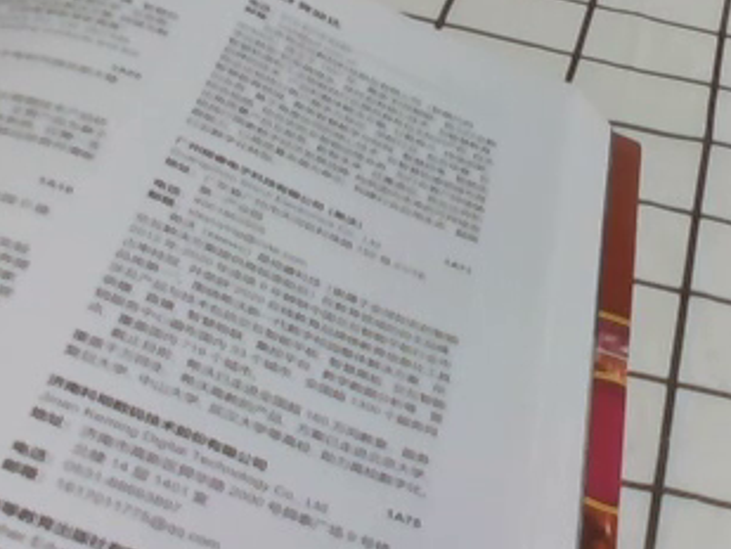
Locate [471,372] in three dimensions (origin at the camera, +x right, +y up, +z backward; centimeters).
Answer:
(2.5, -2.3, -33.8)

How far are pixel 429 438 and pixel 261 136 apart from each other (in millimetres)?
93

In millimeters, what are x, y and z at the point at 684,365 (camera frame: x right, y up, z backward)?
(84, -24, -370)

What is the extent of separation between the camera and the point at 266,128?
1.199 feet

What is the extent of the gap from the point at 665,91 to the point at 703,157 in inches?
1.63

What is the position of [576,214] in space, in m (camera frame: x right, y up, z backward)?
(0.059, 0.017, -0.398)

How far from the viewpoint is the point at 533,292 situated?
367 mm

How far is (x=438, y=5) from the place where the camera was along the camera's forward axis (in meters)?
0.513

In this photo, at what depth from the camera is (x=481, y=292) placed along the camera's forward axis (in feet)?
1.189

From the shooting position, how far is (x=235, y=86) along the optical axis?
0.374 m

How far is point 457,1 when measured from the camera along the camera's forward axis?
517mm

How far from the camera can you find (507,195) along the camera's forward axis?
39.8 cm

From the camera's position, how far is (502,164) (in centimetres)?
41.0

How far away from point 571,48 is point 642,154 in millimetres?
66

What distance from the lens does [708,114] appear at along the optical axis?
476 millimetres

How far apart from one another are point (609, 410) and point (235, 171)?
105 millimetres

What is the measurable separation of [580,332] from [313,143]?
0.083 m

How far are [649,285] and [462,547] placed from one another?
0.129 m
